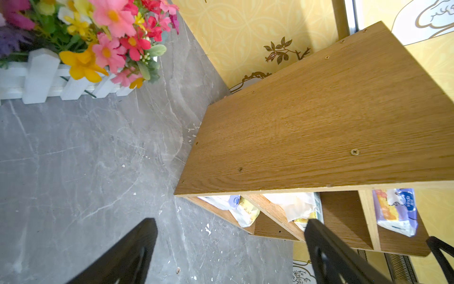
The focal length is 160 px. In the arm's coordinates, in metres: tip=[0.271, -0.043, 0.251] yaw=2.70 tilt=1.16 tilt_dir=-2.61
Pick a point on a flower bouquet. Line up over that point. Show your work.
Flower bouquet: pixel (100, 33)
Spot straight below the gripper: (96, 216)
Gap right in the picture ≈ -0.077 m (measured parallel to the ground, though from here the point appears right of the landing spot)
Gap up in the picture ≈ 0.139 m
Picture right, in the arm's axes = (cos(yaw), sin(yaw)) = (cos(2.70), sin(2.70)) = (-0.904, 0.427)
Picture up, in the arm's axes = (-sin(yaw), cos(yaw)) = (-0.427, -0.904)
Move = gap right * picture right + gap up * picture up = -0.077 * (-0.904, 0.427) + 0.139 * (-0.427, -0.904) = (0.010, -0.159) m
Target = tip + move = (0.271, -0.043) + (0.010, -0.159) = (0.281, -0.202) m
Length of the move = sqrt(0.010^2 + (-0.159)^2) = 0.159 m
Lined up to begin with (within 0.02 m)? 0.159 >= 0.02, so no
